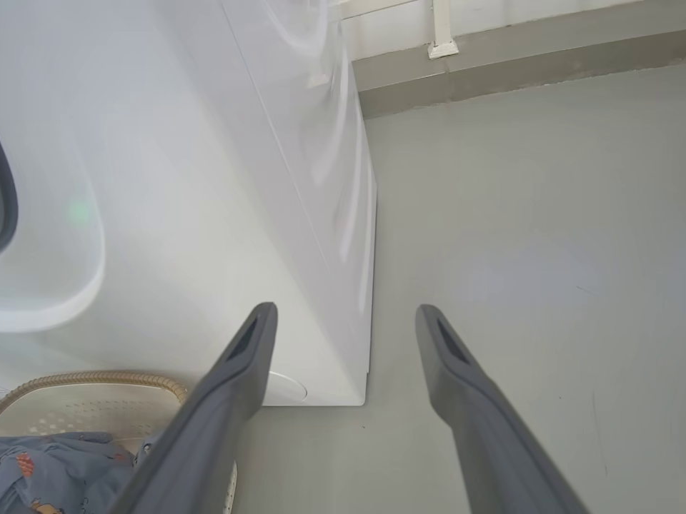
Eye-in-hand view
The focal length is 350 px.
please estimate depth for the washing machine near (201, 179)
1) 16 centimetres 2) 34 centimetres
1
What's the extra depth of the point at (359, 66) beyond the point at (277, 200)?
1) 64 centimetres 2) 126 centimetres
1
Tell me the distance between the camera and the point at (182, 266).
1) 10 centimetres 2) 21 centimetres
2
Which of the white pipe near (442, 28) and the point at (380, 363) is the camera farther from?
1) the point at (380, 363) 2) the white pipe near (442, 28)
2
